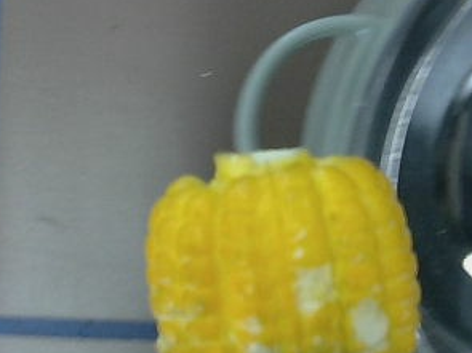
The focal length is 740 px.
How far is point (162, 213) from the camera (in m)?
0.139
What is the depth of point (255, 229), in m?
0.129
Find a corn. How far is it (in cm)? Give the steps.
Pixel: (285, 288)
Edges: (157, 345), (413, 345)
Apparent size = 413 - 157 = 256 px
Real size ~ 4.5 cm
Distance from the camera = focal length * real size / apparent size = 740 * 4.5 / 256 = 13.0 cm
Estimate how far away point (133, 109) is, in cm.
35.0
